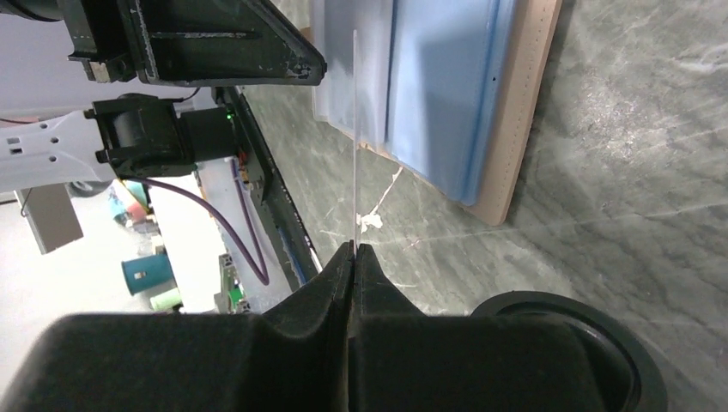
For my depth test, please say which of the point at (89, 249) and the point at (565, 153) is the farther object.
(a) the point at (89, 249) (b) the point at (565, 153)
a

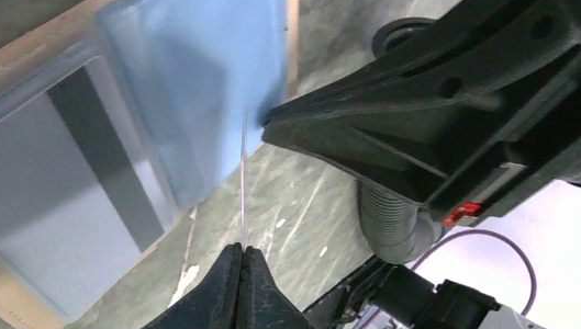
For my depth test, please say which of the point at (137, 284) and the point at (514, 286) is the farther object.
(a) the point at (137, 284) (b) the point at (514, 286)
b

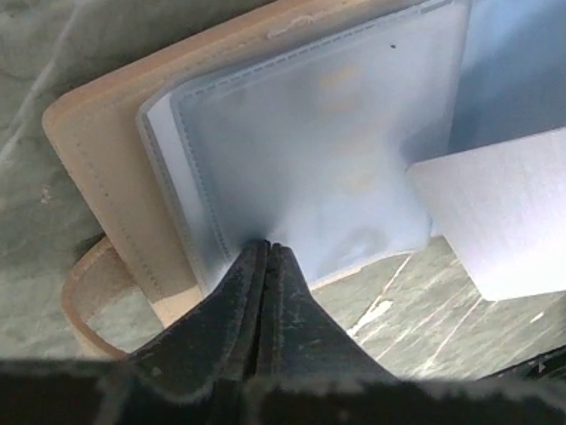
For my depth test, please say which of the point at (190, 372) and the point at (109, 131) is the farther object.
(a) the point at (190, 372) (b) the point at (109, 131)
b

